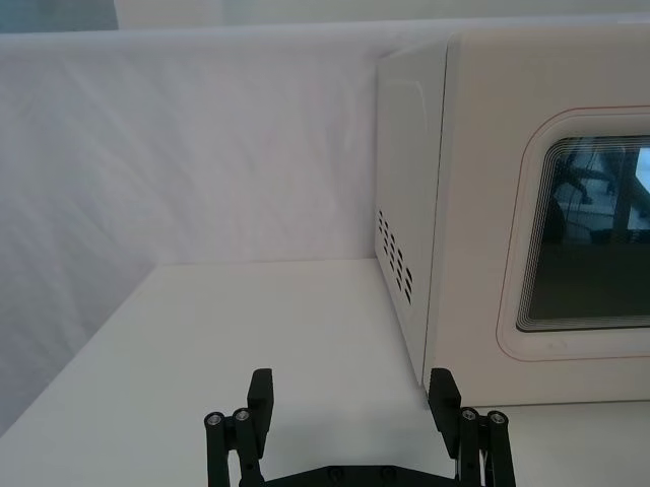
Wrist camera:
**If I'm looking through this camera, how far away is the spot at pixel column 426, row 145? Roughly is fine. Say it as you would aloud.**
Two hundred fifty-six millimetres

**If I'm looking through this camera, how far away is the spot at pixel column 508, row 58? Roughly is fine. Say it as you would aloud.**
One hundred ninety-one millimetres

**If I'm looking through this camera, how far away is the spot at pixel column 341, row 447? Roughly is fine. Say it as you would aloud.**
Two hundred sixty-two millimetres

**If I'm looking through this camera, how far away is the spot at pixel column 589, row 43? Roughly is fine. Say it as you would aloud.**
One hundred eighty-nine millimetres

